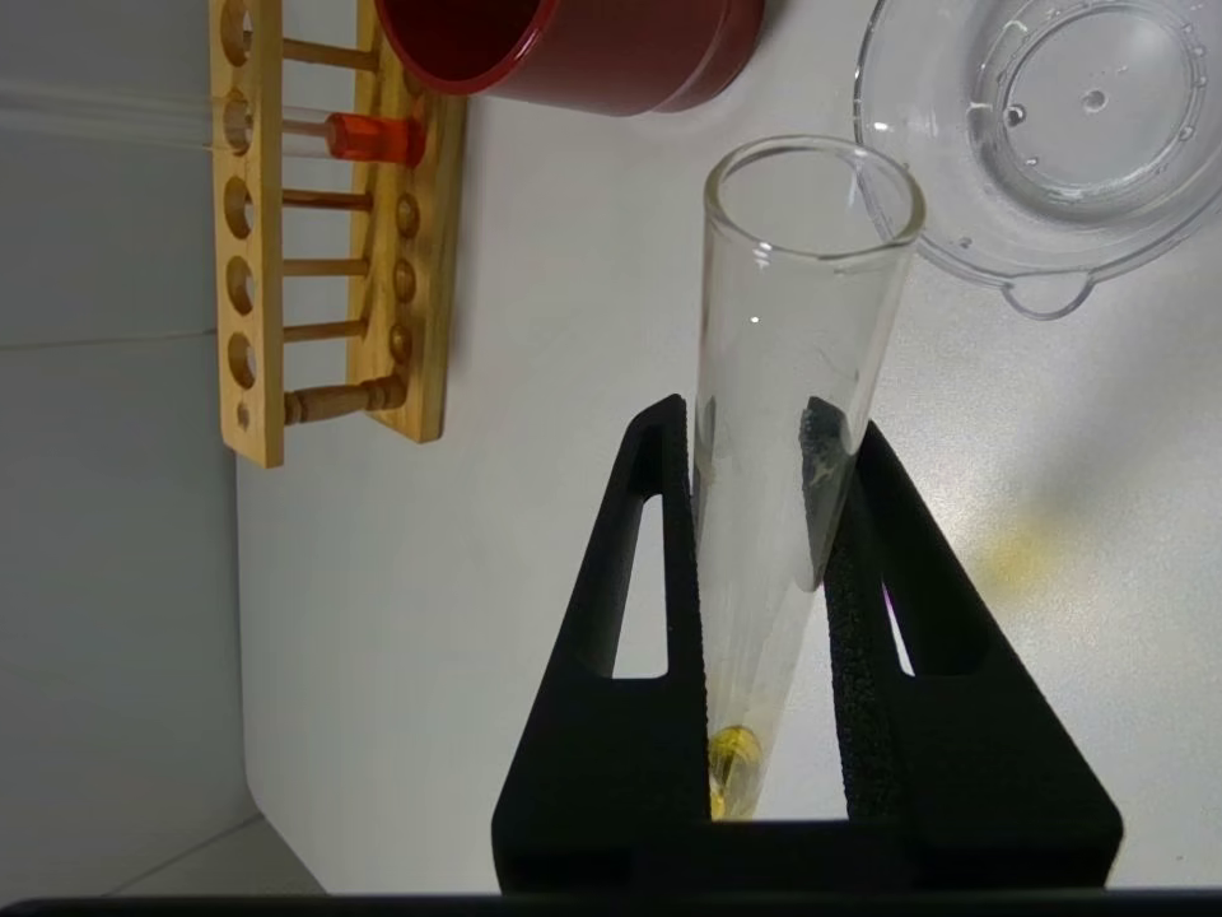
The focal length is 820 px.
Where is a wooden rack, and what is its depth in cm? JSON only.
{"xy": [400, 201], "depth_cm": 36.1}
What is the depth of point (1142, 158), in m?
0.196
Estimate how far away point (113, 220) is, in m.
0.451
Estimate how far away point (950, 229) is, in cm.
22.5
